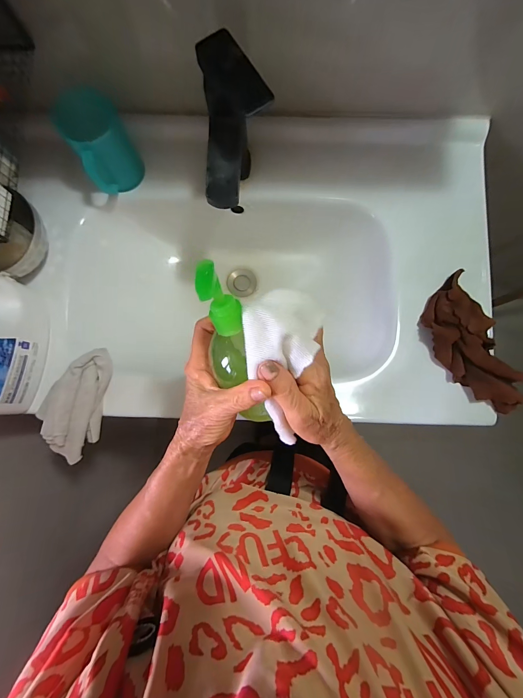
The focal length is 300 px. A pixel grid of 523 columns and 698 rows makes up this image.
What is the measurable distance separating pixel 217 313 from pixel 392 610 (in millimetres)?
252

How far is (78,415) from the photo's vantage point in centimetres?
42.1

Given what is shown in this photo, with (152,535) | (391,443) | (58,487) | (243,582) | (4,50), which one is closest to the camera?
(243,582)

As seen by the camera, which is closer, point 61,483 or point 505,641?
point 505,641

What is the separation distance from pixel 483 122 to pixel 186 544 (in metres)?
0.70

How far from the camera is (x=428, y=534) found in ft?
0.94

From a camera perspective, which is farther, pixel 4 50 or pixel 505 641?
pixel 4 50

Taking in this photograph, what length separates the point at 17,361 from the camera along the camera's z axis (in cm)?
41.7

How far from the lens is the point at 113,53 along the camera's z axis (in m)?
0.48

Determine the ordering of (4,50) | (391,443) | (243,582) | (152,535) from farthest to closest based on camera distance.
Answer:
(391,443), (4,50), (152,535), (243,582)

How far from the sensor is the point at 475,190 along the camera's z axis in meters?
0.48

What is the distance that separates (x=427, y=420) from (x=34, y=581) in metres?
0.81

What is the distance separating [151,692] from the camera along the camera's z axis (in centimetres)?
16.8

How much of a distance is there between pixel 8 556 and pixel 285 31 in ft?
3.26

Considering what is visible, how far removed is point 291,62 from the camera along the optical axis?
0.48 meters

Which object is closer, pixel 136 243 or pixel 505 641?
pixel 505 641

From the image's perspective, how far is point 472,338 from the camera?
0.41 metres

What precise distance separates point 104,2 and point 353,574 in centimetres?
78.7

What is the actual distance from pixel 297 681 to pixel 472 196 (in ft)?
2.03

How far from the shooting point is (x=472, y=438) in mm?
1297

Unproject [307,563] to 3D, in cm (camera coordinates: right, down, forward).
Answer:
(3.9, 18.2, 24.6)

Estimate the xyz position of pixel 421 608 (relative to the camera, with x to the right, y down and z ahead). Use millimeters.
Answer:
(122, 198, 217)

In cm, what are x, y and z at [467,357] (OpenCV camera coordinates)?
(28.7, 1.3, 41.3)
